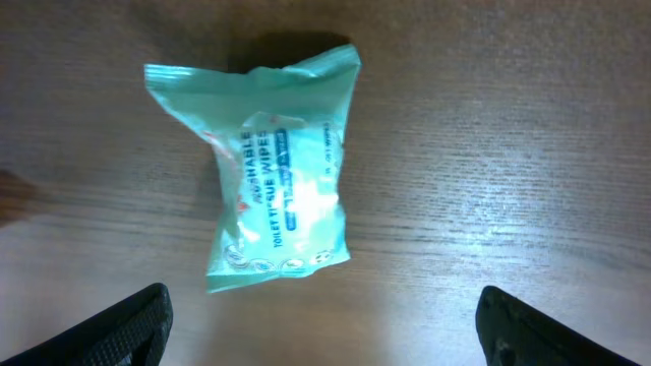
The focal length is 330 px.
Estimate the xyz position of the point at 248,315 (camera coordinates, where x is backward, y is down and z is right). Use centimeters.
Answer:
(-25.2, 10.3, -5.6)

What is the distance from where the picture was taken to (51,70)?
16.4 centimetres

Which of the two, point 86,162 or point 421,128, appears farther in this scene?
point 86,162

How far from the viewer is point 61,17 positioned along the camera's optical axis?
150mm

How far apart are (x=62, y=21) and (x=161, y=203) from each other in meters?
0.103

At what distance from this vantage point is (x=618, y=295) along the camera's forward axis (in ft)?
0.651

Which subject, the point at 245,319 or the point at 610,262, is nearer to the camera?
the point at 610,262

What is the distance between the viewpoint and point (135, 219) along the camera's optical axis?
0.212 m

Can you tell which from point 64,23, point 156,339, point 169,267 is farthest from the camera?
point 169,267

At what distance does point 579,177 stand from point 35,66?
0.276 m

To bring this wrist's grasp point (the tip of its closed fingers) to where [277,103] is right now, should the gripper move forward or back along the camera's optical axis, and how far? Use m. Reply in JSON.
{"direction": "forward", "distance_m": 0.026}

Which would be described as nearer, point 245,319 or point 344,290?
point 344,290

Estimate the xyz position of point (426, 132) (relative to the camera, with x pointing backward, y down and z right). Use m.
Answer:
(-0.158, -0.024, 0.050)

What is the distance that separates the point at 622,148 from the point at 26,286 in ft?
1.343

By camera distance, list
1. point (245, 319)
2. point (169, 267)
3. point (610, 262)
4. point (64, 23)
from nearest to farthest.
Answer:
point (64, 23), point (610, 262), point (169, 267), point (245, 319)

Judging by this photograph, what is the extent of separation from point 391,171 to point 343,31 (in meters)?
0.072

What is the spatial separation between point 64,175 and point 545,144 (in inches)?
10.50

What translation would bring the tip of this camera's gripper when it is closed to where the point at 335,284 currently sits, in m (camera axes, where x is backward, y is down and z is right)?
(-0.127, 0.034, 0.009)

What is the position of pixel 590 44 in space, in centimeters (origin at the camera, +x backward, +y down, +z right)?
(-13.1, -5.5, 10.7)

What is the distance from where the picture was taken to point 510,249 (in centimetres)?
18.9

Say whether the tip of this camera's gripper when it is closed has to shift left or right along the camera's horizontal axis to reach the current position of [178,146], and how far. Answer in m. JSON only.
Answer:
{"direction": "left", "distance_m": 0.078}

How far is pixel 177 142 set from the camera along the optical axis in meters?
0.178

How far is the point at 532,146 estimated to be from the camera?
15.6cm

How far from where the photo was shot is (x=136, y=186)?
0.197 metres

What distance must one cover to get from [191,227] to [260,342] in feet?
0.404

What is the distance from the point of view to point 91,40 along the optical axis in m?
0.153

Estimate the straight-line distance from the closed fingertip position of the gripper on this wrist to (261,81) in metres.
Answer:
0.082
